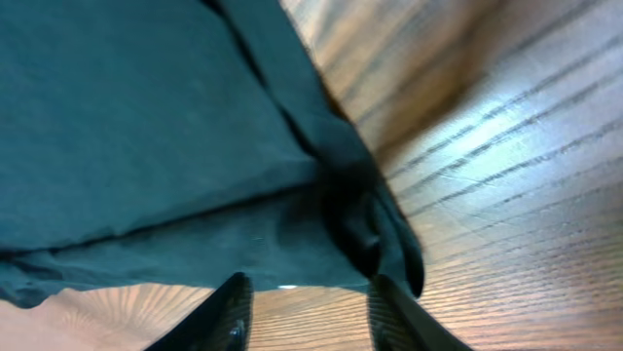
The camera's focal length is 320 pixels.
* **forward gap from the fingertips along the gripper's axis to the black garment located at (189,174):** 6 centimetres
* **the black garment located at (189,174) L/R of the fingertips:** left
